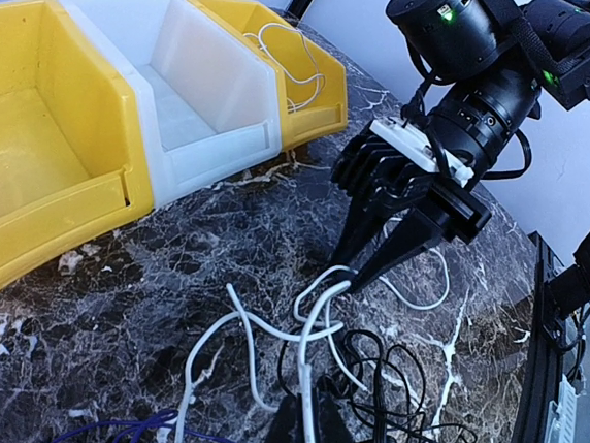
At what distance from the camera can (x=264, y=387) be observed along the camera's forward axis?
182 millimetres

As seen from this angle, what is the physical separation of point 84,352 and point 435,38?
0.826ft

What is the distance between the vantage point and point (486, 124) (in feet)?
0.650

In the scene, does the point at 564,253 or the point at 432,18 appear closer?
the point at 432,18

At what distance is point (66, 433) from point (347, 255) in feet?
0.650

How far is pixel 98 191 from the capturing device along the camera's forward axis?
0.158m

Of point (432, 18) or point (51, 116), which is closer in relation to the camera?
point (432, 18)

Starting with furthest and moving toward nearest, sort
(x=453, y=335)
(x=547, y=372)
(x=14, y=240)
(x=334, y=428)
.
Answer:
(x=547, y=372) → (x=453, y=335) → (x=14, y=240) → (x=334, y=428)

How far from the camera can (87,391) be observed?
0.135m

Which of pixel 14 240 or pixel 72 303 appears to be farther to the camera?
pixel 72 303

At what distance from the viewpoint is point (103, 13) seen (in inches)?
8.73

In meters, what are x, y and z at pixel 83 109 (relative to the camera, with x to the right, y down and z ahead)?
(-0.130, -0.068, 0.183)

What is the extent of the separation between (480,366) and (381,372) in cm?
13.0

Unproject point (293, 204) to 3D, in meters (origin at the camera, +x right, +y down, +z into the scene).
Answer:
(-0.001, -0.013, 0.289)

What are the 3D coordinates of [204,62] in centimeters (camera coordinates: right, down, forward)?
(-7.6, -13.3, 27.2)

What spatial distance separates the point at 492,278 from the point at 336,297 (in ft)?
0.830

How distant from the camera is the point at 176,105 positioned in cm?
29.2

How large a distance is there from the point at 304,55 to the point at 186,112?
14.4 cm

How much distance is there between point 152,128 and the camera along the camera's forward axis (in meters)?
0.173

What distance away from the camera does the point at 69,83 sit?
0.183 m

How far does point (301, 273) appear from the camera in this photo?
24.8 cm

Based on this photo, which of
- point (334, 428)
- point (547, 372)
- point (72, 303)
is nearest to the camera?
point (334, 428)

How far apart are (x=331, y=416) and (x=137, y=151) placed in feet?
0.507
